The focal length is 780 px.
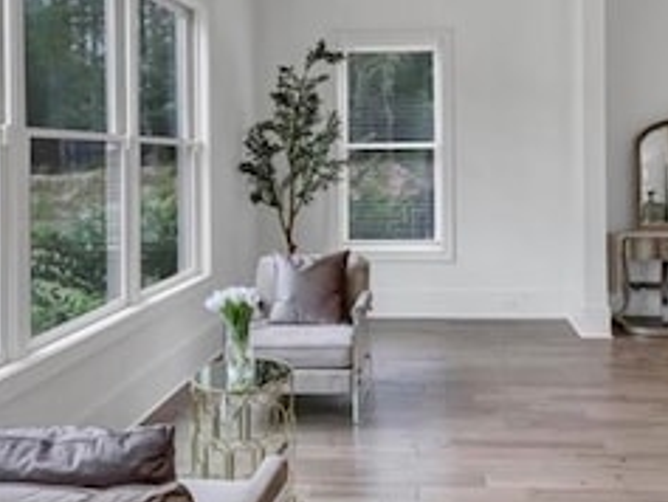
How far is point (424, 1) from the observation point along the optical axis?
6.38 meters

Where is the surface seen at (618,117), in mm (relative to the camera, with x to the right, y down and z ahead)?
(2441, -1151, 6303)

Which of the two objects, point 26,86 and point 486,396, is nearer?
point 26,86

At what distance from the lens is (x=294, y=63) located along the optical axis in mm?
6637

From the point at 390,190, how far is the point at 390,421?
2838 mm

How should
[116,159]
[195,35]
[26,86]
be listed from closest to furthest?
1. [26,86]
2. [116,159]
3. [195,35]

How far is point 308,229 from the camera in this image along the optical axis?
679cm

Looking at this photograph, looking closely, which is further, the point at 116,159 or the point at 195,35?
the point at 195,35

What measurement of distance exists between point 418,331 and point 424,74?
7.08 ft

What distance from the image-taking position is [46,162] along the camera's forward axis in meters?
3.55

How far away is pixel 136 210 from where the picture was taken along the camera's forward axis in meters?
4.43

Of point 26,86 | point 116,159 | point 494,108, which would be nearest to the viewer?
point 26,86

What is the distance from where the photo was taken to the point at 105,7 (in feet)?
13.5

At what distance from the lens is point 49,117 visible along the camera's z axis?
11.7 ft

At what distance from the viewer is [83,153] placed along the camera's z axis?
3.91 meters

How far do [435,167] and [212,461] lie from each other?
3591 millimetres

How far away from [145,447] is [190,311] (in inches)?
139

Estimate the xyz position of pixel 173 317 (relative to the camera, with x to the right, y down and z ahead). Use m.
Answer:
(-0.94, 0.36, 4.92)

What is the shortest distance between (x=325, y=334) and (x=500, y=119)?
2986 mm

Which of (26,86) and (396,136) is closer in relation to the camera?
(26,86)

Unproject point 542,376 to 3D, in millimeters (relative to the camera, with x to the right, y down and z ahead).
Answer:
(1345, 772, 4965)

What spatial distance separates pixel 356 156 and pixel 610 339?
8.42 feet

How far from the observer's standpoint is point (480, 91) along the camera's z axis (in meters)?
6.41
